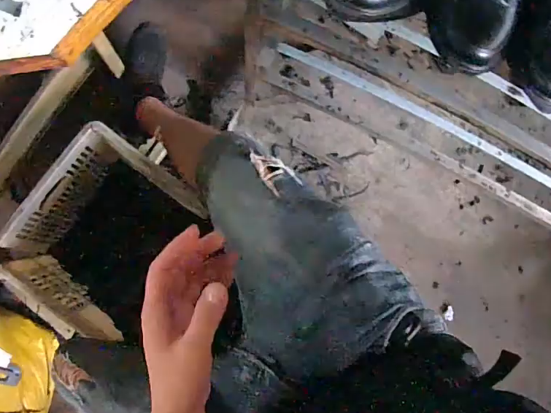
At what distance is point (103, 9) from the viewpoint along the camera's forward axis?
1.526 feet

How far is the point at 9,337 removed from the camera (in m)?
0.987

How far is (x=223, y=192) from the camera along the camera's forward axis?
671 mm

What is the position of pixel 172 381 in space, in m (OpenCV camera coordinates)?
(-0.091, 0.152, 0.360)

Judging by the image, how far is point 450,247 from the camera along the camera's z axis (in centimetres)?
118.0

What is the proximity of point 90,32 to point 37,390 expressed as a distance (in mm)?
991

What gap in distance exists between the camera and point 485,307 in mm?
1167

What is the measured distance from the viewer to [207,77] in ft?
4.058

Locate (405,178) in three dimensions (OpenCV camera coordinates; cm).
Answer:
(36.8, -7.9, 122.9)

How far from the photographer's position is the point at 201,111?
1.258 meters

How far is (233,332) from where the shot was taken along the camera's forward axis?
54.6 cm

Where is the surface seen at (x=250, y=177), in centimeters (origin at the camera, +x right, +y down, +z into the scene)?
(-3.7, -4.3, 66.6)

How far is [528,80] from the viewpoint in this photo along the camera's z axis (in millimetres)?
445
